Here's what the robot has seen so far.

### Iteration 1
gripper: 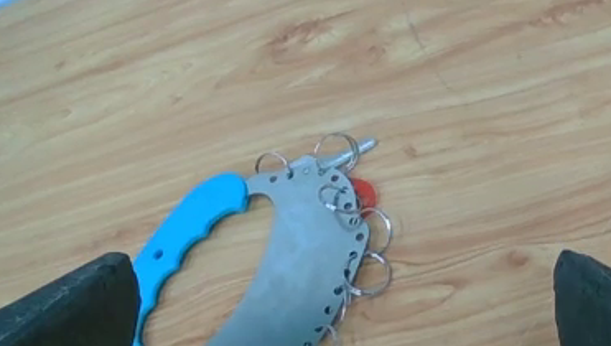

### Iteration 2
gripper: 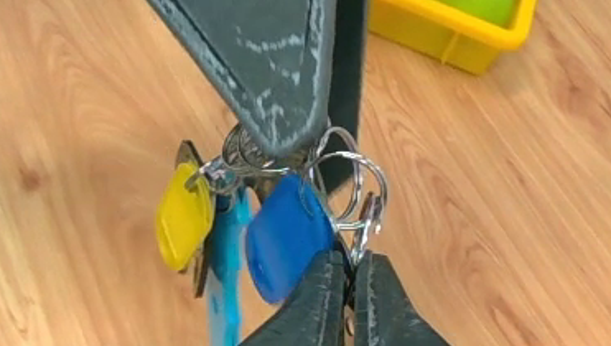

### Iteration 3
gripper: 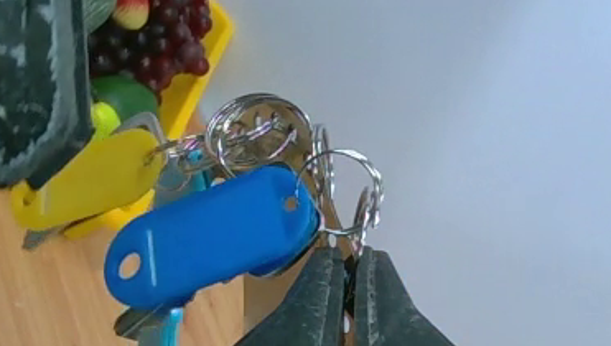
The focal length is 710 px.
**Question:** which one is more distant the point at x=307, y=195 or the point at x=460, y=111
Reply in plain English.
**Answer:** In terms of distance to the camera, between the point at x=307, y=195 and the point at x=460, y=111 the larger belongs to the point at x=460, y=111.

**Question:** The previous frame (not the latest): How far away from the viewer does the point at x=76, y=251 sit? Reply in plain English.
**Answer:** The camera's distance to the point at x=76, y=251 comes out to 44.5 centimeters.

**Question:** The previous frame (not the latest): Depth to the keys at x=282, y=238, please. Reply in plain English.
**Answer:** The keys at x=282, y=238 lie at roughly 15.5 centimeters from the camera.

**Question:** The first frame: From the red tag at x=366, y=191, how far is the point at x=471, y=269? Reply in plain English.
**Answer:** From the red tag at x=366, y=191 to the point at x=471, y=269 it is 7.1 centimeters.

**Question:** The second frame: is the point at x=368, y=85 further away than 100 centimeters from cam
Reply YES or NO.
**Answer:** NO

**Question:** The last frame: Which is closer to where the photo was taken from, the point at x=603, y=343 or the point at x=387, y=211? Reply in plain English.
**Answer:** The nearer to the camera, of the point at x=603, y=343 and the point at x=387, y=211, is the point at x=603, y=343.

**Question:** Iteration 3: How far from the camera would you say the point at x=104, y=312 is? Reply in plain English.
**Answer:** From the lens, the point at x=104, y=312 is about 54.8 centimeters away.

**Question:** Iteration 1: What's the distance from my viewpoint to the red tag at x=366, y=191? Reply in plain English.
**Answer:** The distance between the lens and the red tag at x=366, y=191 is 36.2 centimeters.

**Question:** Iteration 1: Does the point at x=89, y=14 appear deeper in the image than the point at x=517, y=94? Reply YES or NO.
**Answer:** YES

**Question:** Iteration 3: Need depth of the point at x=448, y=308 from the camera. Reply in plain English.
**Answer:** From where the picture was taken, the point at x=448, y=308 is about 68.0 centimeters away.

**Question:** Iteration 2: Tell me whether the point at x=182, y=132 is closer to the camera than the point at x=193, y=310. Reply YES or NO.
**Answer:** NO

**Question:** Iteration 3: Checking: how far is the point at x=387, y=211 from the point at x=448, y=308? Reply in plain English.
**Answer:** The distance from the point at x=387, y=211 to the point at x=448, y=308 is 11.4 centimeters.

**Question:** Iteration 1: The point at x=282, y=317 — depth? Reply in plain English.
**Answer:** From where the picture was taken, the point at x=282, y=317 is about 33.9 centimeters away.

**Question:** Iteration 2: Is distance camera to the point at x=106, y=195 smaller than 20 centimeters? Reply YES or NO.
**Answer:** NO

